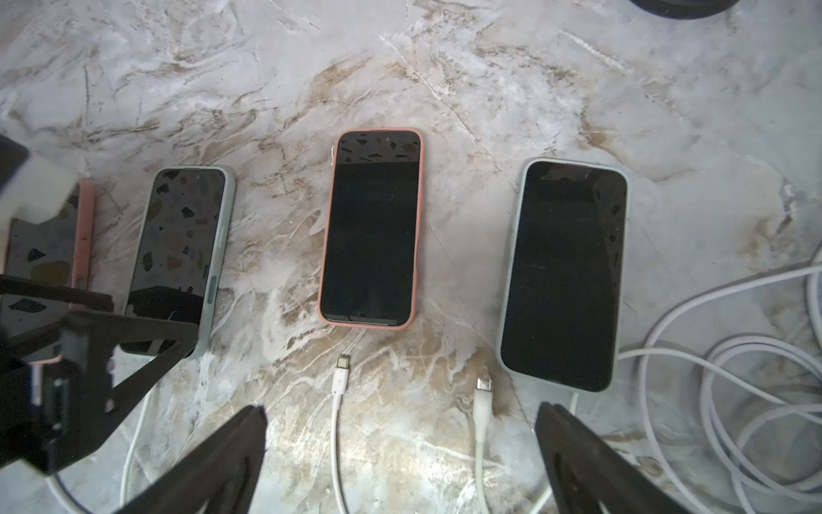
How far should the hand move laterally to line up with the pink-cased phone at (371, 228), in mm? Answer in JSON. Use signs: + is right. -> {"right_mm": -28}
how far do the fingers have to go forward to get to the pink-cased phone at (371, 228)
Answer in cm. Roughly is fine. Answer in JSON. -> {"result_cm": 15}
